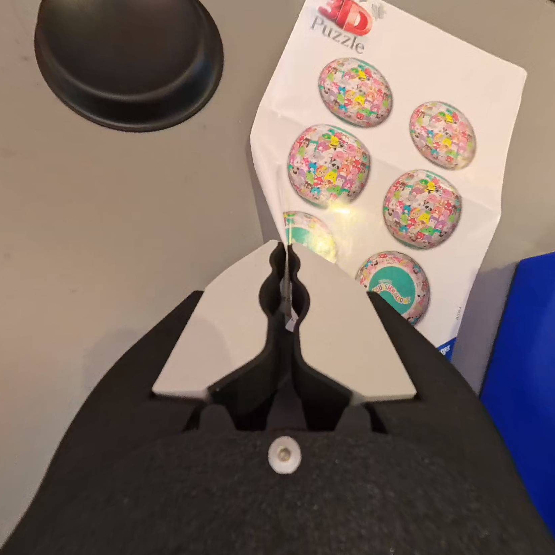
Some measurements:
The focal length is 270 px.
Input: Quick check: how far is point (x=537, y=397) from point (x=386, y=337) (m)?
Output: It's about 0.102 metres.
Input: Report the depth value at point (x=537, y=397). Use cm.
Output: 11.9 centimetres or so.
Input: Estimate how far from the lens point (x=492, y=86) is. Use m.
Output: 0.164 metres or so.
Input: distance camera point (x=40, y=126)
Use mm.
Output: It's roughly 135 millimetres from the lens.
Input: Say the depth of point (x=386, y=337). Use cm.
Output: 7.8 centimetres, roughly.
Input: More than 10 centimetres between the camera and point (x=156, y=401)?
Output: No
